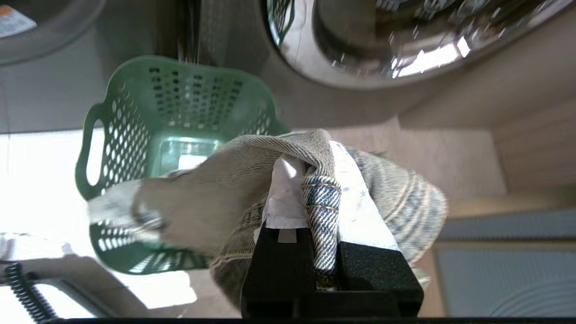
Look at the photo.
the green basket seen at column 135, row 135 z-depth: 644 millimetres.
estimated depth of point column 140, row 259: 489 millimetres.
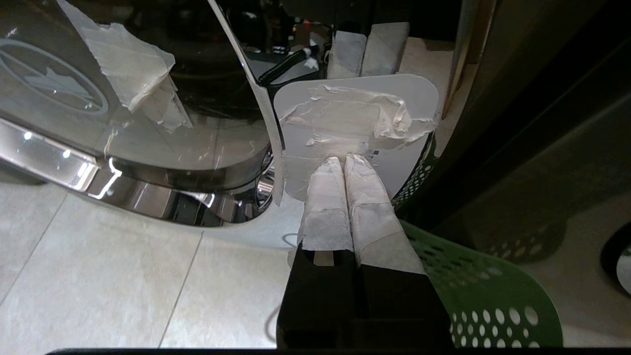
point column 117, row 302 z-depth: 659 millimetres.
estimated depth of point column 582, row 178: 262 millimetres.
